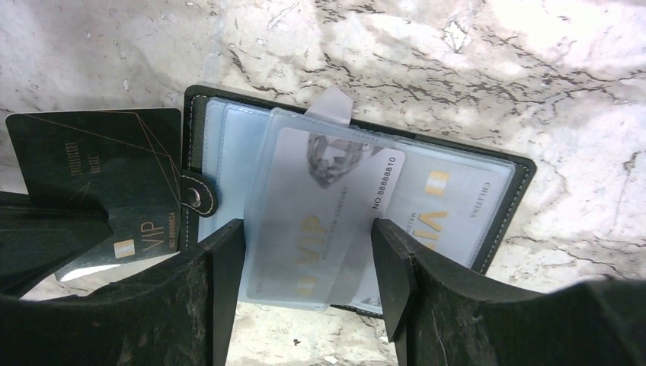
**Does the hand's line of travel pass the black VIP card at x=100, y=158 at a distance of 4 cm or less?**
No

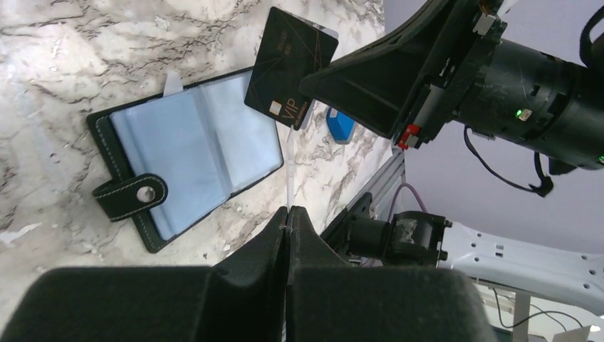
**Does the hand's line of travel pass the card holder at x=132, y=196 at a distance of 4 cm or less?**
No

